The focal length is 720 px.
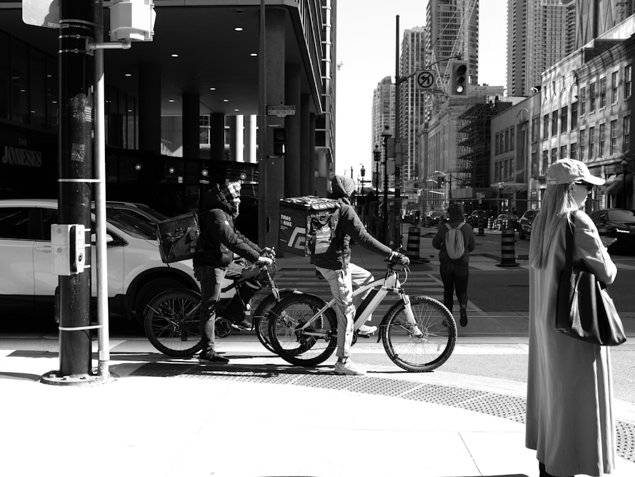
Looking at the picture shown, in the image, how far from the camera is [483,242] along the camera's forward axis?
34.5m

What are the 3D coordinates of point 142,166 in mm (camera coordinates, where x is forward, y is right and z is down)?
(27136, -6570, -2681)

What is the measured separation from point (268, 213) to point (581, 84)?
46002 millimetres

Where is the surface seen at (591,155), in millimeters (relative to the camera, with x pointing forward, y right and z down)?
(56881, 21386, -6478)

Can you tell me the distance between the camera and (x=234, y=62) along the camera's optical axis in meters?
30.5

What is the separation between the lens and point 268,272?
25.0 ft

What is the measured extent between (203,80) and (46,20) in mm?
29363

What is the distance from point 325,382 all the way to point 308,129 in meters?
37.5

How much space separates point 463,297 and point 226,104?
35415mm

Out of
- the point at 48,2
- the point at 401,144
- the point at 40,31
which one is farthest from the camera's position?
the point at 401,144

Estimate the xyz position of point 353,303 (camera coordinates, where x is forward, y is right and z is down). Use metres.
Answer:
(7.21, 0.35, 0.65)

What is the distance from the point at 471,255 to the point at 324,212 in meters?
18.8

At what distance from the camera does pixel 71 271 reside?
614cm

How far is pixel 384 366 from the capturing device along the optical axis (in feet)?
25.5

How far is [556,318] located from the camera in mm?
3732

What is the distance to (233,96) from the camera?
3989 cm

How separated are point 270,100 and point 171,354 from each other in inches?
622

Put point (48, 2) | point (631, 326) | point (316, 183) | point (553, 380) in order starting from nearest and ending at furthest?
point (553, 380) → point (48, 2) → point (631, 326) → point (316, 183)

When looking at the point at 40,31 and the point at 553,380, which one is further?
the point at 40,31

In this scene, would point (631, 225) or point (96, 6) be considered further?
point (631, 225)

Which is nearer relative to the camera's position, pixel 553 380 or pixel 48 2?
pixel 553 380

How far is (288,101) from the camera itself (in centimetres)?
2966

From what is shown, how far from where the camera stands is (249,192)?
29785 mm
